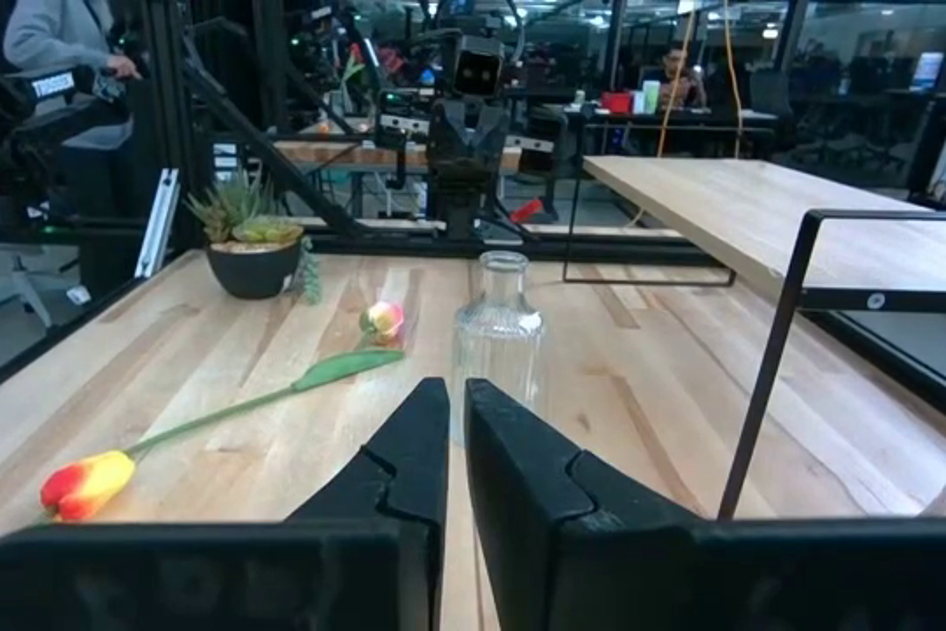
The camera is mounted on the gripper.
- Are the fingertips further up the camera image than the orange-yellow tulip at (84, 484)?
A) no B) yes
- B
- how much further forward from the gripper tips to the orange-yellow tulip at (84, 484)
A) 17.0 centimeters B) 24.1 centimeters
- A
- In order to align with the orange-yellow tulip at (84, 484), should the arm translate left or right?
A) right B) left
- B
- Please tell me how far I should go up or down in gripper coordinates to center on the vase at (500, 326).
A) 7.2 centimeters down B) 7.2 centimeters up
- A
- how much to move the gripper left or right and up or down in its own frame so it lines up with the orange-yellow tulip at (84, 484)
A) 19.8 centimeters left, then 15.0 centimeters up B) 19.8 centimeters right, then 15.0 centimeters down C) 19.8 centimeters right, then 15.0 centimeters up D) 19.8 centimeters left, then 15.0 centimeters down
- D
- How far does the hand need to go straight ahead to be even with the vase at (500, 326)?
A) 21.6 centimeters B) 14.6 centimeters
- A
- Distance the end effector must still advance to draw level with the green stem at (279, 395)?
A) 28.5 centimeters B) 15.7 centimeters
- A
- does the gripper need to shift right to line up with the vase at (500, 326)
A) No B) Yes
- B
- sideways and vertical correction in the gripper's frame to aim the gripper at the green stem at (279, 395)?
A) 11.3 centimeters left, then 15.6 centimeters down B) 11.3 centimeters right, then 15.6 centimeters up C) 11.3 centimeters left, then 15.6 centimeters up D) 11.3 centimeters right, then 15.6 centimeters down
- A
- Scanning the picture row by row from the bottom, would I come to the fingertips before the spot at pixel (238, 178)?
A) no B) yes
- B
